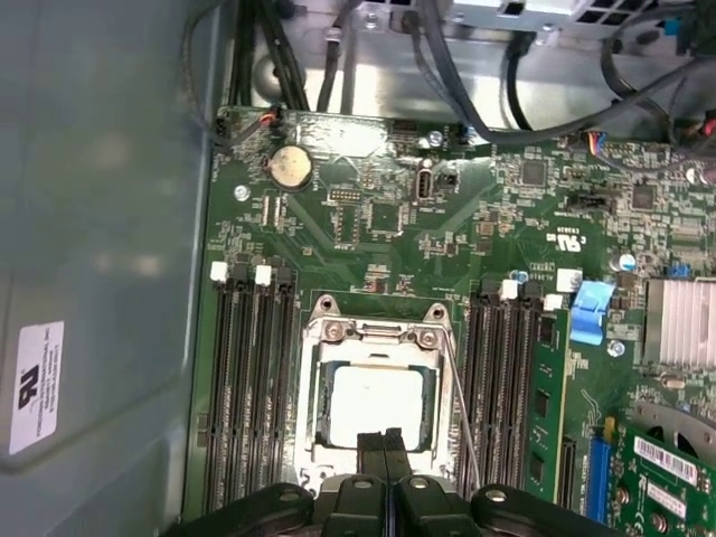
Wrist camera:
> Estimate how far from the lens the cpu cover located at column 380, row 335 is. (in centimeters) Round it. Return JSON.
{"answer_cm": 22}
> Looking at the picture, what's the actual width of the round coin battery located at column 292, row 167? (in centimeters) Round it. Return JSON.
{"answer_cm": 2}
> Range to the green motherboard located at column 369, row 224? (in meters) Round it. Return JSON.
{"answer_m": 0.22}
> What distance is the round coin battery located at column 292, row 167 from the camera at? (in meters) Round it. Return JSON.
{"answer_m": 0.22}
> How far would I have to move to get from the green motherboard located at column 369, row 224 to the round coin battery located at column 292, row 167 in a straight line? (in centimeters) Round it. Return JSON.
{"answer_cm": 5}
